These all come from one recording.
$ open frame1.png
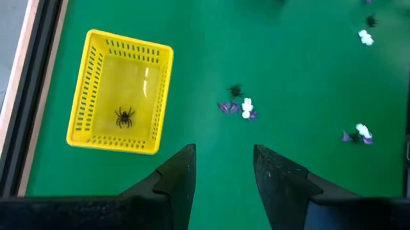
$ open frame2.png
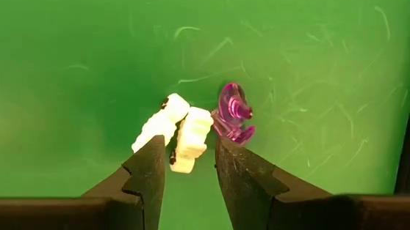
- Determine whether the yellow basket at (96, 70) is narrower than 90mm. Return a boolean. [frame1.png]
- False
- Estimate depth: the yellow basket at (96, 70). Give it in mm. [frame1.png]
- 299mm.
